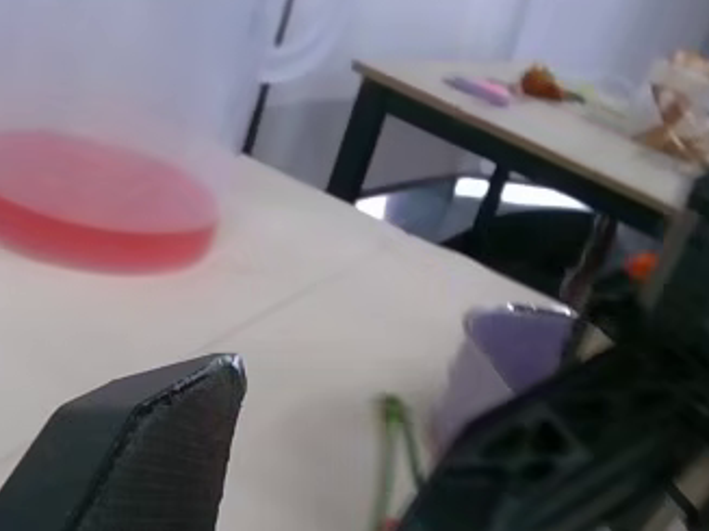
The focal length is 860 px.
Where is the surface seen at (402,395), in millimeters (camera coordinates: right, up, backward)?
(29, -77, -500)

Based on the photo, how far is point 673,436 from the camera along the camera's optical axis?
16.8 cm

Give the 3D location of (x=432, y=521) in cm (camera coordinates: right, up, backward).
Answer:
(1.4, -4.5, -14.6)

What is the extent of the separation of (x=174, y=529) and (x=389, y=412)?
40.3cm

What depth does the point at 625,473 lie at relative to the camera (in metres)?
0.164

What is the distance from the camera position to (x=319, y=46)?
0.592m

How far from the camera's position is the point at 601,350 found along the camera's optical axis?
0.596ft

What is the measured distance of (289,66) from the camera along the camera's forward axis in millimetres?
598

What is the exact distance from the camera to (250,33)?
563 mm

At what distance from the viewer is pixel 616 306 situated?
175 millimetres

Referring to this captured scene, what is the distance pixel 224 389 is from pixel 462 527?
6.8 cm

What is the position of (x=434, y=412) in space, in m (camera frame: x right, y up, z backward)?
(0.047, -0.086, -0.494)

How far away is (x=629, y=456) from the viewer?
6.49 inches

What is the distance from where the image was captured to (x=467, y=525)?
0.483 feet
